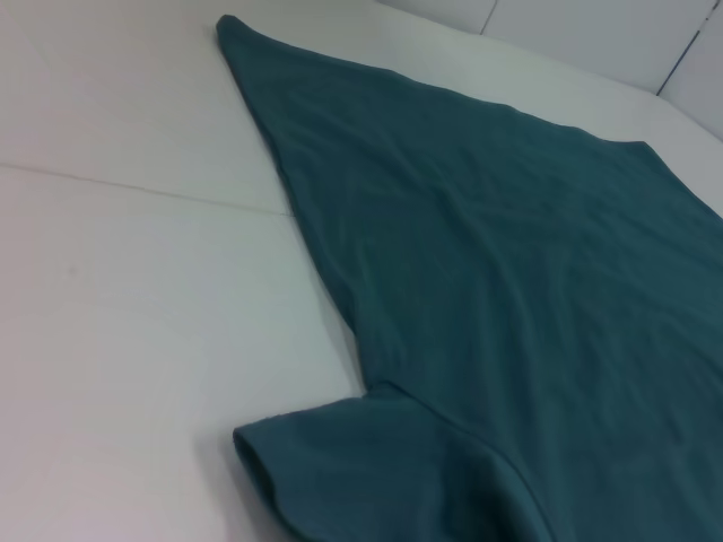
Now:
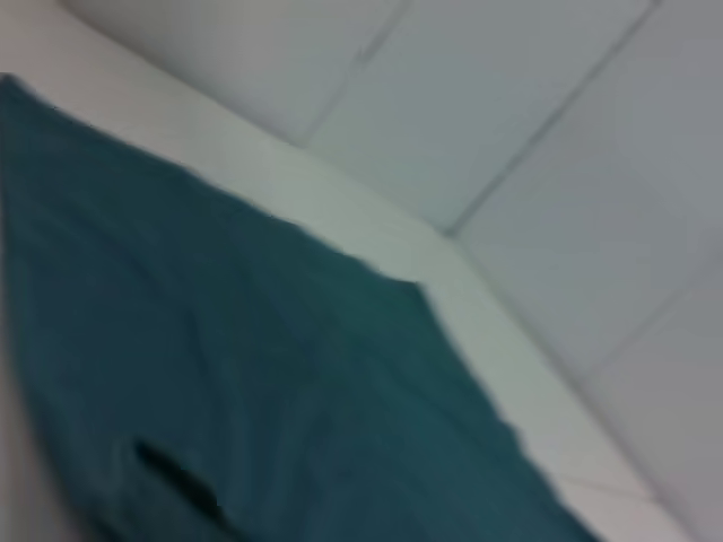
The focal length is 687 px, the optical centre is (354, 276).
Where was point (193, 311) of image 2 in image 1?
[438, 191]
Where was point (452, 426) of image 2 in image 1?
[714, 270]
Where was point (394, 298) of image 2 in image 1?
[622, 159]
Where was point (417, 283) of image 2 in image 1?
[642, 143]
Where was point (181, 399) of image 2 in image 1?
[451, 262]
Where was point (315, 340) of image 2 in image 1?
[554, 205]
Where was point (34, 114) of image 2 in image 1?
[260, 48]
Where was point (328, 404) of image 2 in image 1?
[583, 259]
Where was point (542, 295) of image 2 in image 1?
out of view
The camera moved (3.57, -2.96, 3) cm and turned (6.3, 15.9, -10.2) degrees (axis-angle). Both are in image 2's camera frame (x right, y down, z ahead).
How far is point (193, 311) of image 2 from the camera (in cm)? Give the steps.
Match in image 1: (438, 191)
Lens distortion: small
Without the rotation = (438, 191) rotated by (-6.3, -15.9, 10.2) degrees = (254, 266)
Parallax in x = 254 − 193 = 61 px
Pixels from centre = 254 − 354 = -100 px
Depth = (focal length × move right − pixels from centre × move ahead) ÷ parallax = (687 × 3.57 − (-100) × 3) ÷ 61 = (2452.59 − (-300)) ÷ 61 = 2752.59 ÷ 61 = 45.1 cm
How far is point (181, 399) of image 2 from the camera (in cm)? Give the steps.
Match in image 1: (451, 262)
Lens distortion: small
Without the rotation = (451, 262) rotated by (-6.3, -15.9, 10.2) degrees = (254, 338)
Parallax in x = 254 − 181 = 73 px
Pixels from centre = 254 − 354 = -100 px
Depth = (focal length × move right − pixels from centre × move ahead) ÷ parallax = (687 × 3.57 − (-100) × 3) ÷ 73 = (2452.59 − (-300)) ÷ 73 = 2752.59 ÷ 73 = 37.7 cm
